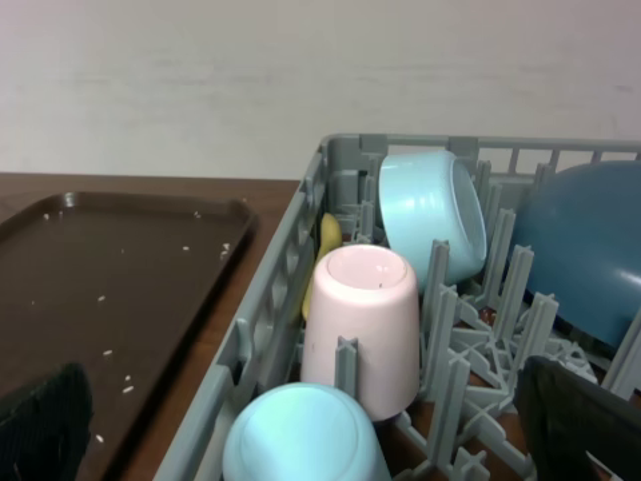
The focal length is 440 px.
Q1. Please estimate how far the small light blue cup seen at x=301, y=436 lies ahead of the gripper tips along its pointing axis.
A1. 4 centimeters.

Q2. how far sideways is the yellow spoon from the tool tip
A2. Right 3 centimeters.

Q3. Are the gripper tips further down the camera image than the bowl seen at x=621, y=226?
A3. Yes.

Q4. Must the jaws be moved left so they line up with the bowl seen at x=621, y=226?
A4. No.

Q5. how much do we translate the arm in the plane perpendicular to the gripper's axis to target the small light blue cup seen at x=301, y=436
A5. Right 0 centimeters, then down 6 centimeters.

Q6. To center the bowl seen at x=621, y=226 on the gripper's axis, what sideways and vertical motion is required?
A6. Right 22 centimeters, then down 4 centimeters.

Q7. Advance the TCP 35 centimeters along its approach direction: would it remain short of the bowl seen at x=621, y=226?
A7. No.

